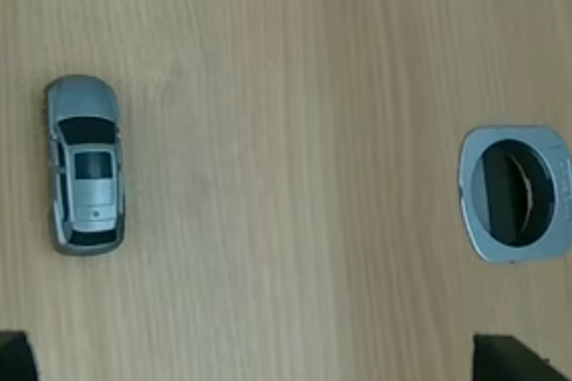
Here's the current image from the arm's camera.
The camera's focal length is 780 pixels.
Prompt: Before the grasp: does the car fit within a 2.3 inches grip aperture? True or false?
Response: true

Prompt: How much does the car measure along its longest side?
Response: 2.7 inches

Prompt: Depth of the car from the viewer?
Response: 11.3 inches

